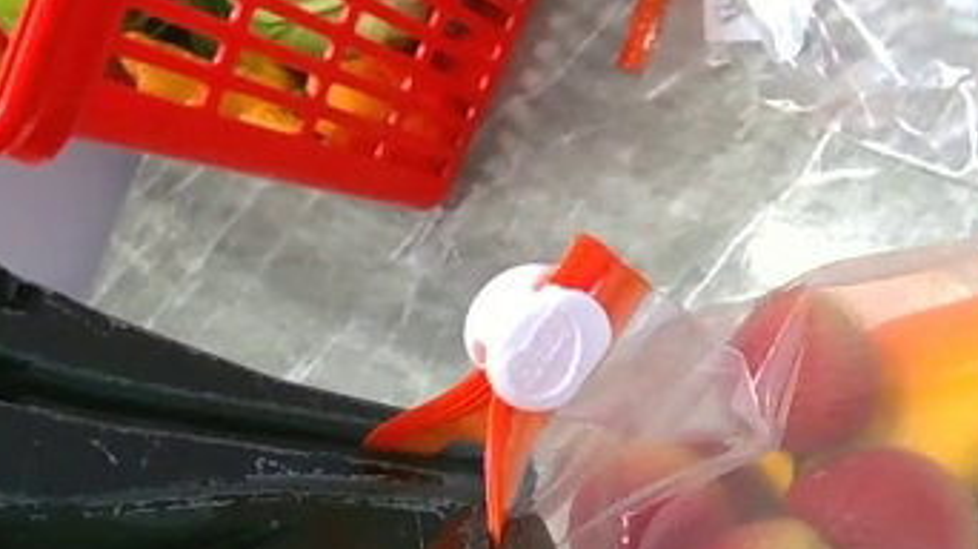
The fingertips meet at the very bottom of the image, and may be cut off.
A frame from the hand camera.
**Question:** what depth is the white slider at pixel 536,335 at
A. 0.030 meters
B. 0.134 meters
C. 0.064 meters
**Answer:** B.

